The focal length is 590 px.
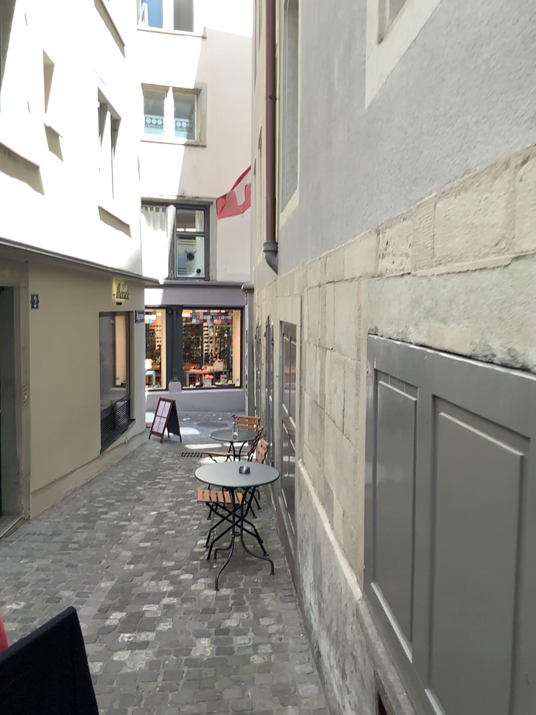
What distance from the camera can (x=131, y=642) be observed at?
3.22m

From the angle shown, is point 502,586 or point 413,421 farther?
point 413,421

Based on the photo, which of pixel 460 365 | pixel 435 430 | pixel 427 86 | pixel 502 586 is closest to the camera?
pixel 502 586

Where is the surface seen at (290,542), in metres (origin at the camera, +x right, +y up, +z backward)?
(0.15, -1.36, -4.33)

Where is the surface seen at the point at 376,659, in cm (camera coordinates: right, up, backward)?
(31, -86, -169)

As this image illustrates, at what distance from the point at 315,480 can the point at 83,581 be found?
2.11 m

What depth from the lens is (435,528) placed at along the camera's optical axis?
50.0 inches

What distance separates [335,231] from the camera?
8.15ft

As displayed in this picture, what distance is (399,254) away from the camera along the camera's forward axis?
155 cm

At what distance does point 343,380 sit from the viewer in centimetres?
230

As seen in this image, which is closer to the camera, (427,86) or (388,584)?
(427,86)

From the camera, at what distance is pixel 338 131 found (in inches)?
95.4

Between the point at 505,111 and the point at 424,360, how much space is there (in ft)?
1.81

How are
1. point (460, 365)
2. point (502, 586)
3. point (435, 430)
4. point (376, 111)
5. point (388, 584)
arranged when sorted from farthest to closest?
point (376, 111) > point (388, 584) > point (435, 430) > point (460, 365) > point (502, 586)

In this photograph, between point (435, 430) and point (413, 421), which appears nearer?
point (435, 430)

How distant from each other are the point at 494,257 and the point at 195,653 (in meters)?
2.81

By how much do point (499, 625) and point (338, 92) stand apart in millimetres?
2106

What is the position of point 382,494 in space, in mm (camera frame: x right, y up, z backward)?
(330, -404, -1729)

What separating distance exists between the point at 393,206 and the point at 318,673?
2.16 metres

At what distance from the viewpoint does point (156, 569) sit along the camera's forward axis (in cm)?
430

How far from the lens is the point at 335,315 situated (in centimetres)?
247

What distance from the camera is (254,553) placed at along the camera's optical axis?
4.53m

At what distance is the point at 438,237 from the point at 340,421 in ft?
3.95
